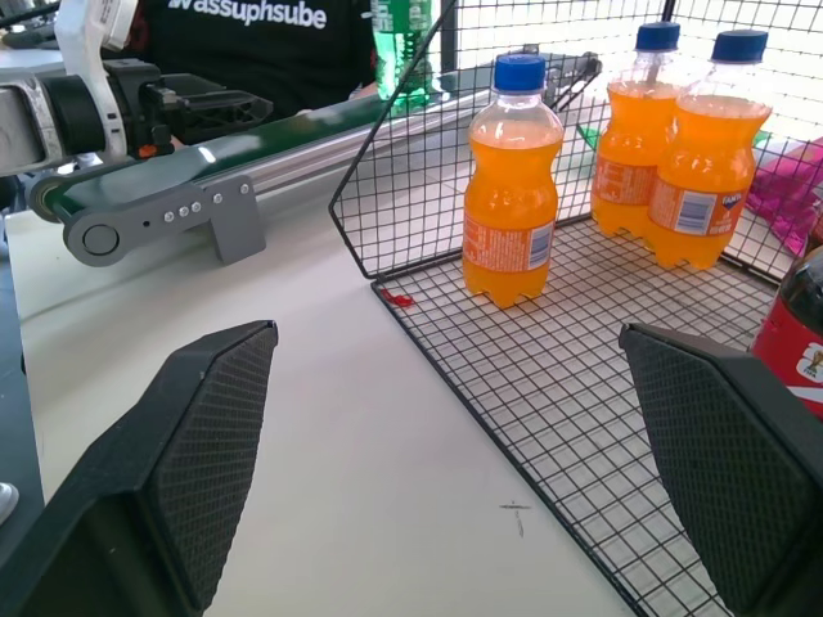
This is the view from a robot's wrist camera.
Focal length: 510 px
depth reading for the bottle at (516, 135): 29.6 centimetres.
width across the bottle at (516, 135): 5.0 centimetres.
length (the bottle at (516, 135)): 16.2 centimetres.
